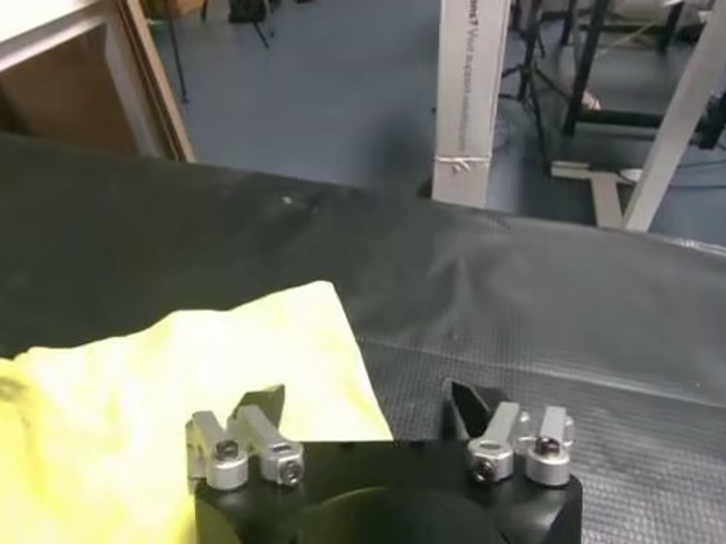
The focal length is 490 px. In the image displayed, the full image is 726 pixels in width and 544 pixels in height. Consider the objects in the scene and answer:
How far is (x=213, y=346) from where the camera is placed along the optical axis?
0.824ft

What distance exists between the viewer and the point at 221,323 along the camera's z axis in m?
0.26

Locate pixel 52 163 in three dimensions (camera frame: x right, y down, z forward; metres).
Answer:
(-0.266, -0.093, 0.407)

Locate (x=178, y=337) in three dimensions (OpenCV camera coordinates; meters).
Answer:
(-0.099, 0.035, 0.256)

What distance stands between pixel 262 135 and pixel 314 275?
79.27 inches

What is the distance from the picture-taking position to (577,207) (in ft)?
5.42

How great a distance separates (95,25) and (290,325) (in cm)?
96.1

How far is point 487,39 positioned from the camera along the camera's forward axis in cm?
86.6

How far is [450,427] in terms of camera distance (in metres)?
0.22

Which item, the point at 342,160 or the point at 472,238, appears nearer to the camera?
the point at 472,238

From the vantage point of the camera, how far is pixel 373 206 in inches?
13.51

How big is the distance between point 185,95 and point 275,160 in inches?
34.30

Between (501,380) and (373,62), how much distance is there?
8.925 ft

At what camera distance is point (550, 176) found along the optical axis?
5.865ft

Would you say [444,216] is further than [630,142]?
No

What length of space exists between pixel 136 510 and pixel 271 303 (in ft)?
0.39

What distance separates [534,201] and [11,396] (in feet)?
5.47

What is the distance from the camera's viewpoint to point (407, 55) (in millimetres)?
2720

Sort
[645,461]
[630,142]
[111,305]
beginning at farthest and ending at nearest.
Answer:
[630,142], [111,305], [645,461]

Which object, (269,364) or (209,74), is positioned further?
(209,74)

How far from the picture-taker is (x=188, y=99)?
245.9 cm

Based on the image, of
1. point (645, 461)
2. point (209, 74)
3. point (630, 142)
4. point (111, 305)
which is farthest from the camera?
point (209, 74)

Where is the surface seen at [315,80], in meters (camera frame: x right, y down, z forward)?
(-0.249, -0.998, 2.551)
